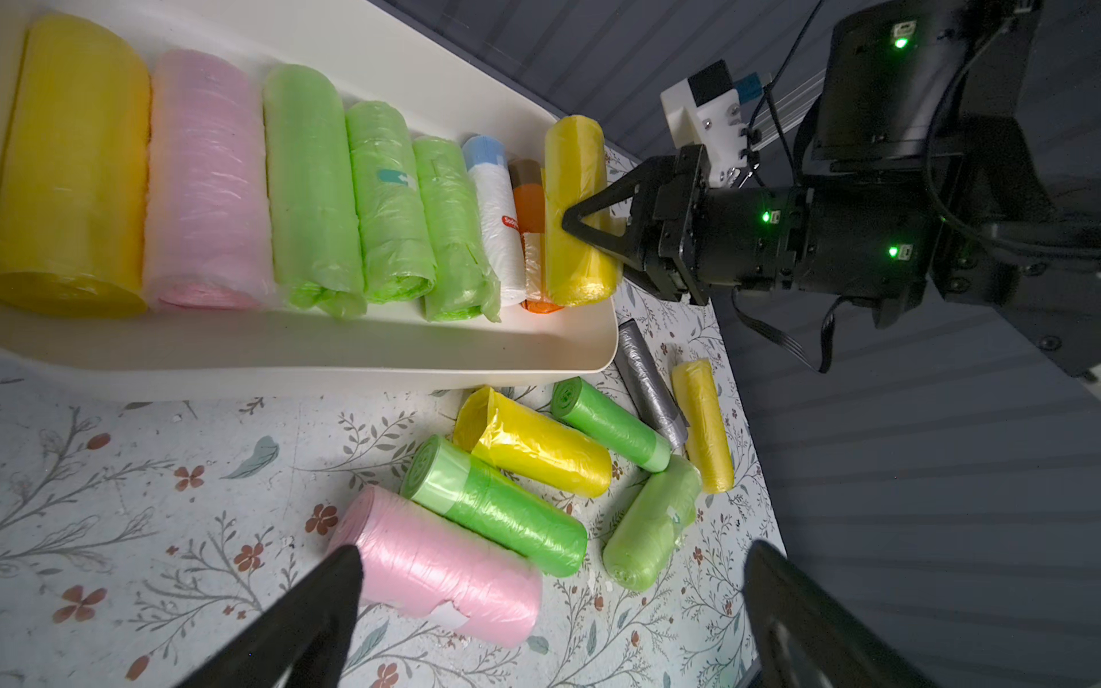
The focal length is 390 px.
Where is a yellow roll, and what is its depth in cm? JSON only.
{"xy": [514, 438], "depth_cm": 28.4}
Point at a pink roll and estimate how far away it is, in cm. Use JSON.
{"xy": [437, 571], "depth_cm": 22.1}
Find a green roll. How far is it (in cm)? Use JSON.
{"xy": [582, 407], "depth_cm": 35.6}
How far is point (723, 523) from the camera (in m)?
0.521
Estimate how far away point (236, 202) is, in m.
0.204
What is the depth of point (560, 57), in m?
0.511
